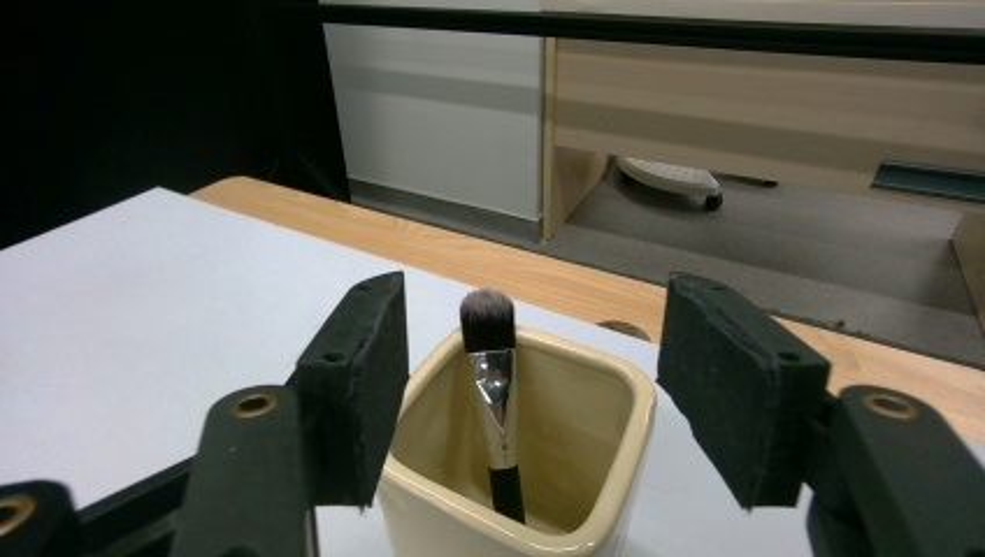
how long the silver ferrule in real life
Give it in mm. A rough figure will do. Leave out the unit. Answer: 46
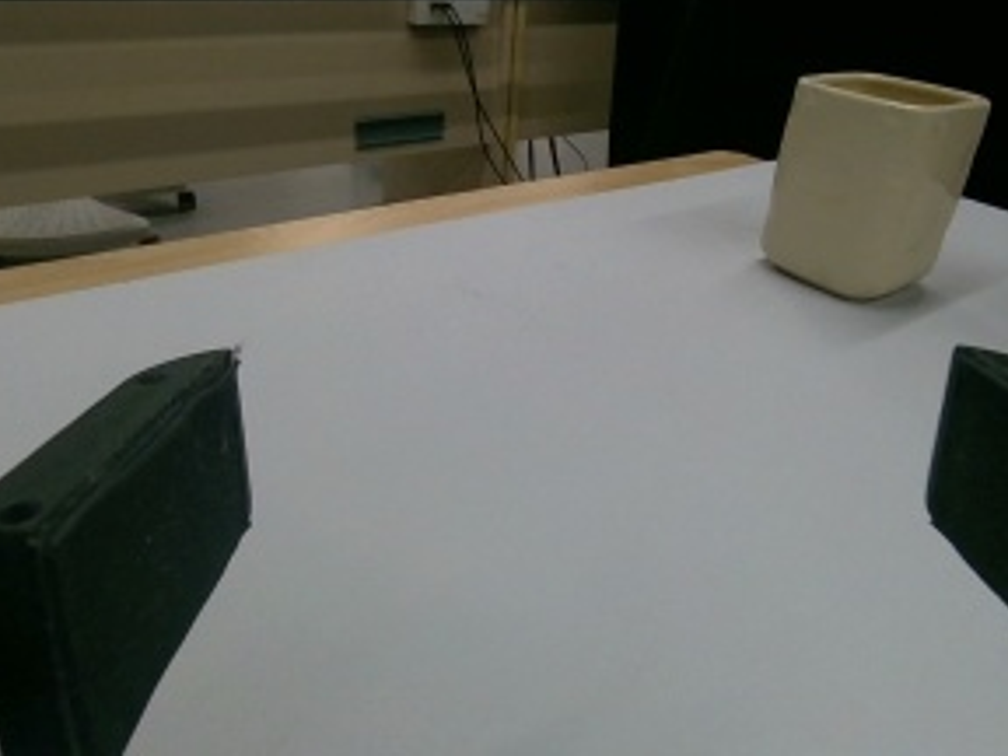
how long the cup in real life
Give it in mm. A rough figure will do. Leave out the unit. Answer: 131
